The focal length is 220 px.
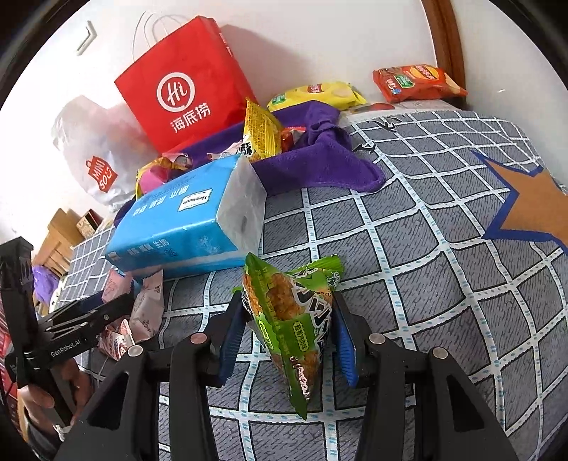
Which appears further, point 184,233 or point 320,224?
point 320,224

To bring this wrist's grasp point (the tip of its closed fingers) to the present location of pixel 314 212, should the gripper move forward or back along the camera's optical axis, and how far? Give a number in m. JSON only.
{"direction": "forward", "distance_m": 0.047}

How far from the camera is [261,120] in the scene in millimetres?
205

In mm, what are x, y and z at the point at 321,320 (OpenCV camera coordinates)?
(15, 35, 92)

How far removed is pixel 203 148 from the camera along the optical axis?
1.224ft

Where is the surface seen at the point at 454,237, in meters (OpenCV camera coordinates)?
(0.109, -0.003, 0.112)

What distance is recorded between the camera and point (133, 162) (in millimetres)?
381

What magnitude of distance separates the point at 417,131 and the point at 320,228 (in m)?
0.188

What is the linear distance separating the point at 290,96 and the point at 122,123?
0.393 metres

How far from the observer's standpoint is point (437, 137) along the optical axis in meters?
0.190

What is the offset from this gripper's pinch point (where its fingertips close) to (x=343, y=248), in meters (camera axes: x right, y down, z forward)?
(0.036, -0.032, 0.015)

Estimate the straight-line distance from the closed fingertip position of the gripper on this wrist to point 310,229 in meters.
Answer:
0.061

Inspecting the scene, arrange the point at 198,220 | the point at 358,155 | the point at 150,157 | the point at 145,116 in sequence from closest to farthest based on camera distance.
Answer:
the point at 198,220 → the point at 358,155 → the point at 145,116 → the point at 150,157

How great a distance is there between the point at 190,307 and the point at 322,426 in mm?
128

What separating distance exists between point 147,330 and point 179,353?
0.104 meters

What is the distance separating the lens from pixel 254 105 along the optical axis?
20.0 cm

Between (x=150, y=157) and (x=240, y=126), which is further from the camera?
(x=150, y=157)

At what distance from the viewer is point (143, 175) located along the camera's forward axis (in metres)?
0.221

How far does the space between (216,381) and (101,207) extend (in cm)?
92.6

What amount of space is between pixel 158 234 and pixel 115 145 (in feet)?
1.326

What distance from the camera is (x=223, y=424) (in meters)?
0.085

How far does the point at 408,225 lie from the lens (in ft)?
0.438

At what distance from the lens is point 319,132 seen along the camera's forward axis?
0.651 feet

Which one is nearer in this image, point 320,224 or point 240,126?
point 320,224

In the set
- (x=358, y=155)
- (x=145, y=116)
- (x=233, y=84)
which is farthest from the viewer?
(x=145, y=116)

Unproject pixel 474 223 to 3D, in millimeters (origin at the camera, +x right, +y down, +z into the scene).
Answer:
(131, -13, 112)

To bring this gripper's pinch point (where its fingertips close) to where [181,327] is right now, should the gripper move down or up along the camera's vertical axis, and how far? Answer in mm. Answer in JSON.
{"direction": "down", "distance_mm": 30}
